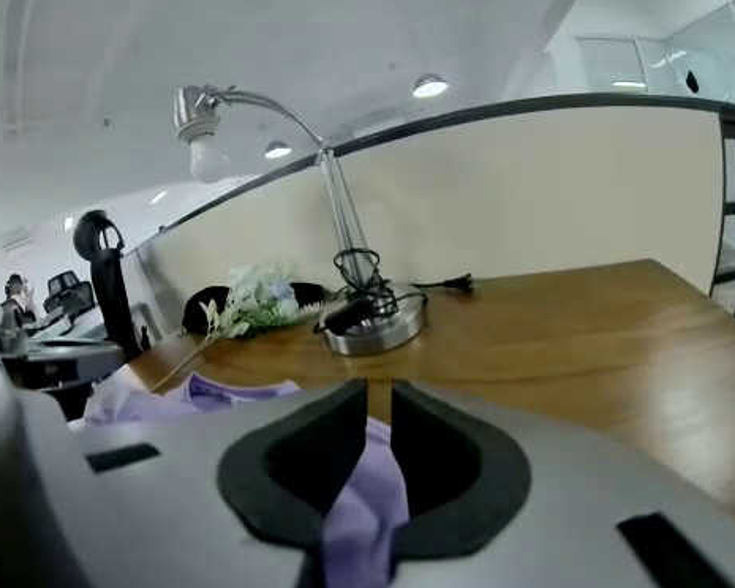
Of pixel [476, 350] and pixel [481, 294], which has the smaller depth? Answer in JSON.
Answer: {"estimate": "pixel [476, 350]"}
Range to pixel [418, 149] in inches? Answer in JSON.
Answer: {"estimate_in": 12.6}
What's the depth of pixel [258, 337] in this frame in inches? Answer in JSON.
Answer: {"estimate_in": 15.6}
